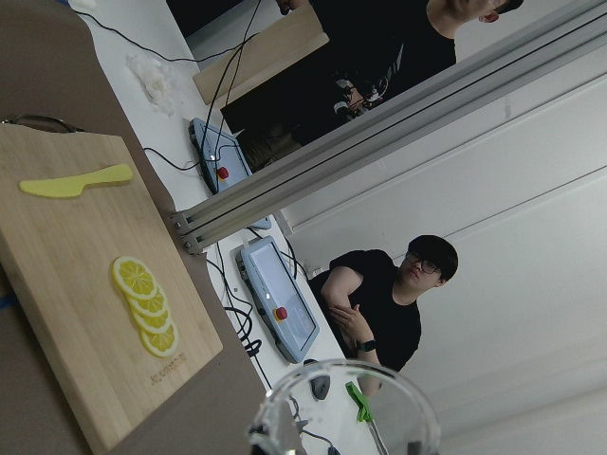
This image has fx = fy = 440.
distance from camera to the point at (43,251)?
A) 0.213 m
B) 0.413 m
B
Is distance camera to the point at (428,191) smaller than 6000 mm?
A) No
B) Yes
B
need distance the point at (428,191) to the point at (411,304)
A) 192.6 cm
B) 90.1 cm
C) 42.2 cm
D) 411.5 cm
B
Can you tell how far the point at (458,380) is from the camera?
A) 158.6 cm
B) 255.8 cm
B
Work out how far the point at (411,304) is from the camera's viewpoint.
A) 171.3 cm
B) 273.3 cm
A
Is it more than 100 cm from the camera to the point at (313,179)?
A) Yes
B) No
B
